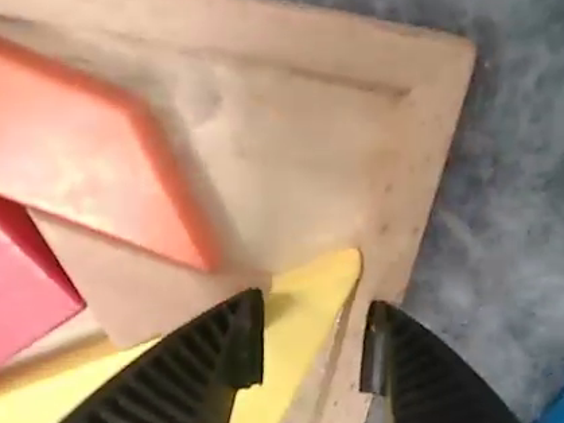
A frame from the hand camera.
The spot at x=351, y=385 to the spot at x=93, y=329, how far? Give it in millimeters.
60 millimeters
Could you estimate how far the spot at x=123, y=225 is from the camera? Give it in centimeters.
12.2 centimeters
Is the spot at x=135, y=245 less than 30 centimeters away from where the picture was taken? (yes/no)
Yes
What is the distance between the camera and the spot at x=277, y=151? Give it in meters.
0.118 meters
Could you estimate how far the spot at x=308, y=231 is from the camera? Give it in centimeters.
12.5 centimeters
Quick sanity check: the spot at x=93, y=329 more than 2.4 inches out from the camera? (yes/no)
Yes
